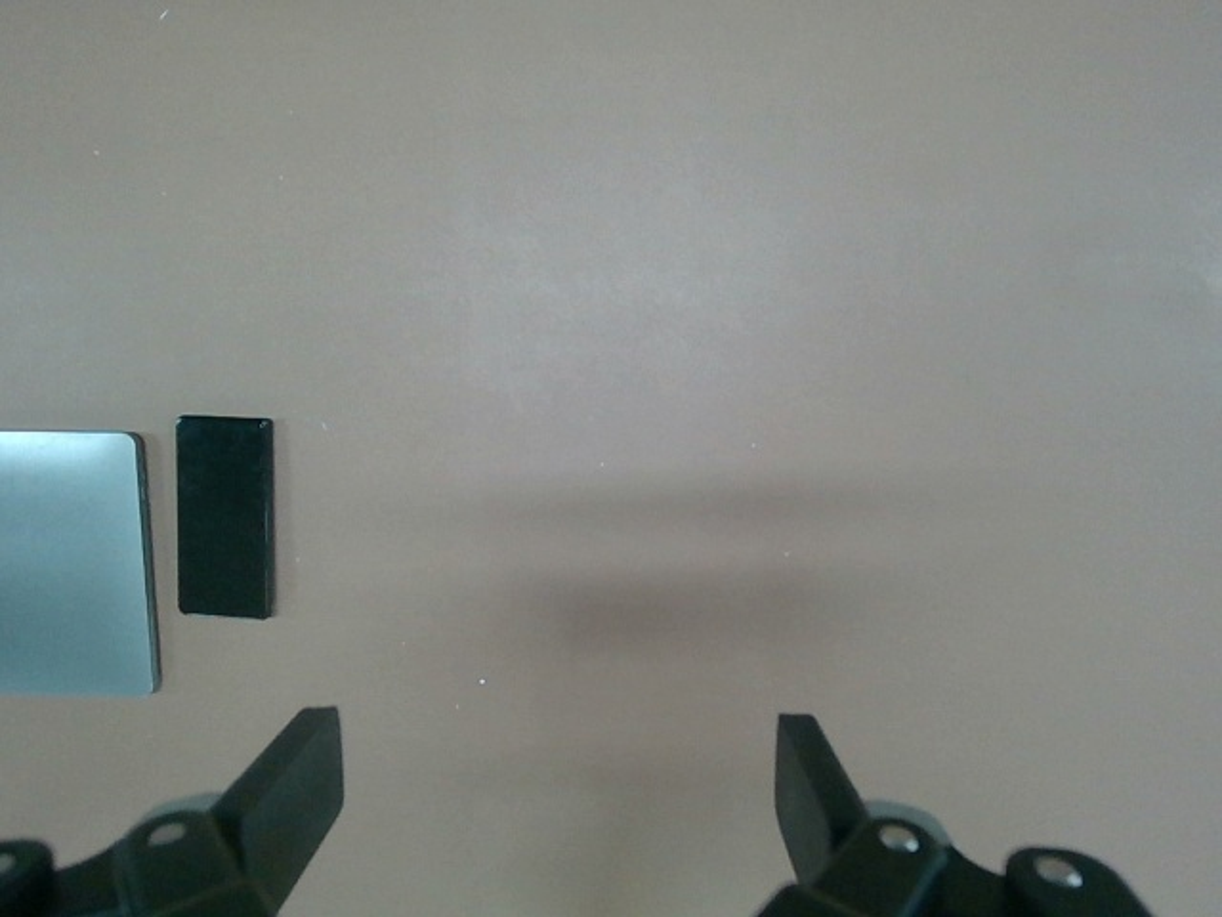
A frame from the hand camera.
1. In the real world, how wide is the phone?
0.075 m
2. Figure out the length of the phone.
0.156 m
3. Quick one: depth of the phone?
0.565 m
